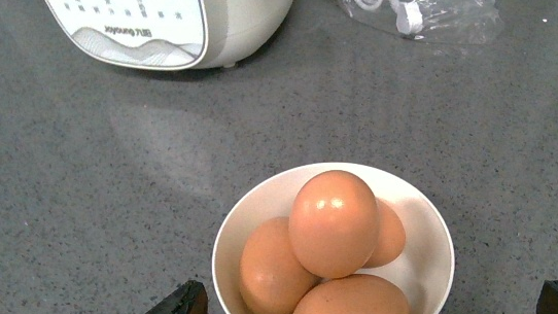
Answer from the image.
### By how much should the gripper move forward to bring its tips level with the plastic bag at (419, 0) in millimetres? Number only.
392

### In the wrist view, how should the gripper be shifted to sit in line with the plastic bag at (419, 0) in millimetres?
right 82 and up 38

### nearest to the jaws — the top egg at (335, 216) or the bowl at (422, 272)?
top egg

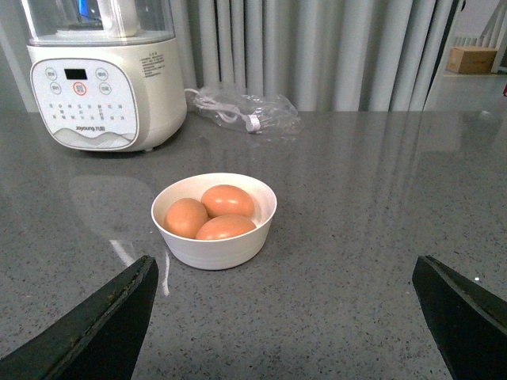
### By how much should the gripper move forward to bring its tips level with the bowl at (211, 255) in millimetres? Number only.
126

